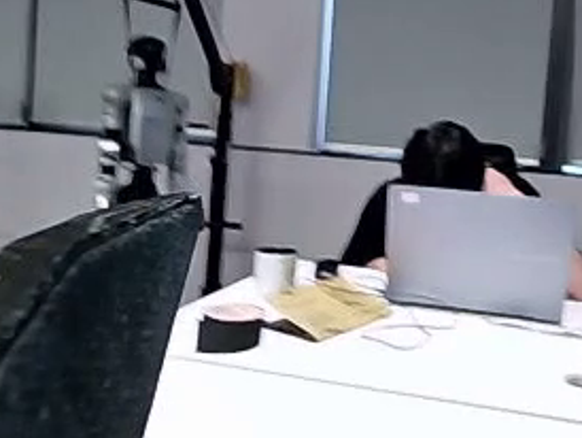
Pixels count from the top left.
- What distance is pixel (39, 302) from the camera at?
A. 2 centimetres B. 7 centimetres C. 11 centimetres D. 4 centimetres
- B
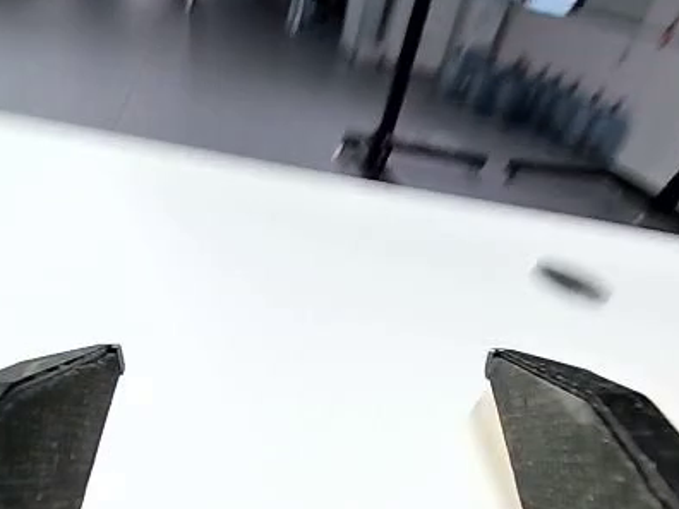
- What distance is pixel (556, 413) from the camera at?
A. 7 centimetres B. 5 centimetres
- A
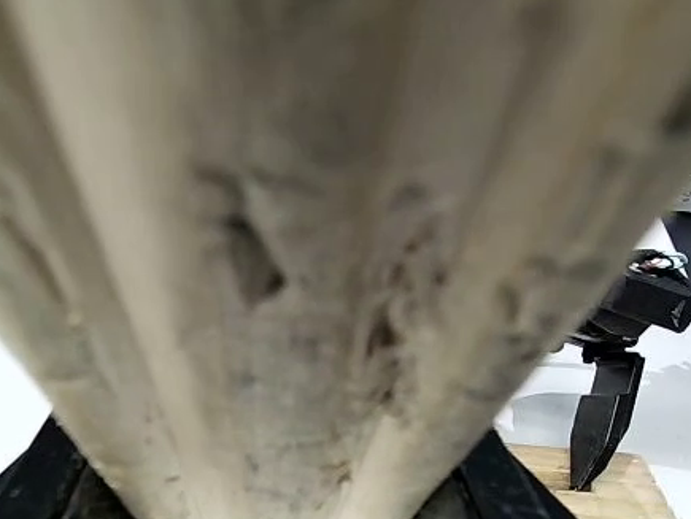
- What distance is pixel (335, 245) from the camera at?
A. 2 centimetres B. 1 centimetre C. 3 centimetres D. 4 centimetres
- D
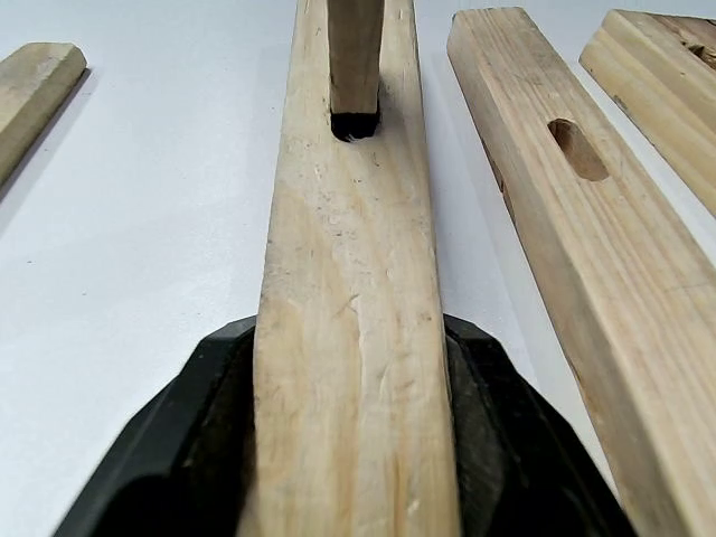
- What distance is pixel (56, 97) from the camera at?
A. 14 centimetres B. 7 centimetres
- A
